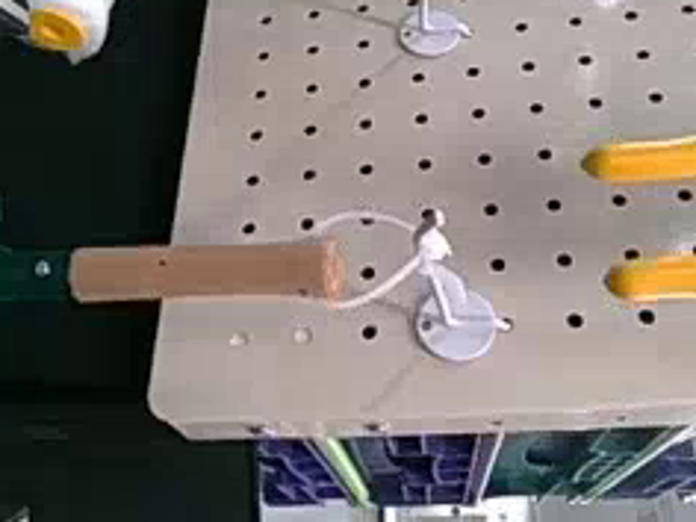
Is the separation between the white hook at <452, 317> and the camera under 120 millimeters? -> nope
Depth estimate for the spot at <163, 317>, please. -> 295 millimeters
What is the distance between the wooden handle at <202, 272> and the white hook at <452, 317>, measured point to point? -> 114 millimeters
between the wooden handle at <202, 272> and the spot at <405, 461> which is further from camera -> the spot at <405, 461>
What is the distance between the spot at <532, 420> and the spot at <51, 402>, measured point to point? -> 216 millimeters
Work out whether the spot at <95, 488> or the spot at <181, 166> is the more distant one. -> the spot at <181, 166>
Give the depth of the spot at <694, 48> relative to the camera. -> 329 millimeters
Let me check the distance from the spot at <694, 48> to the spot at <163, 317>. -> 298 millimeters
